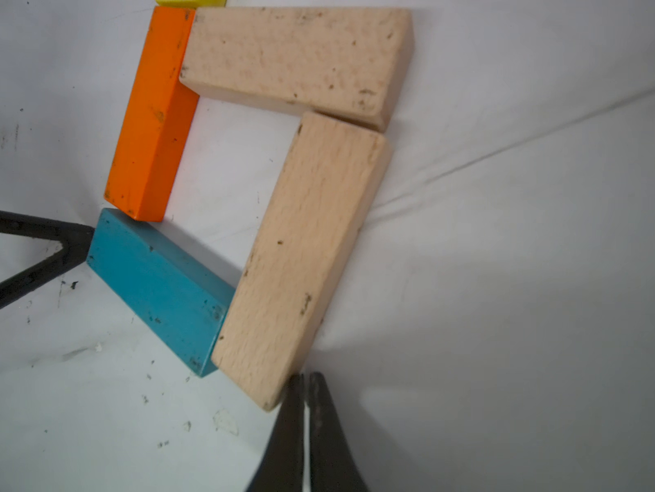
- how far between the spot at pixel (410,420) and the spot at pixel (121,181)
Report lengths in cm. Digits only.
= 14.7
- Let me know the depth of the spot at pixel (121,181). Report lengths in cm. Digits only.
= 11.9
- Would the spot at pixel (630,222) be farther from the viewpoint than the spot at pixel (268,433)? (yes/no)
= No
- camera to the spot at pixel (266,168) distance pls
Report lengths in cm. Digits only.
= 10.8
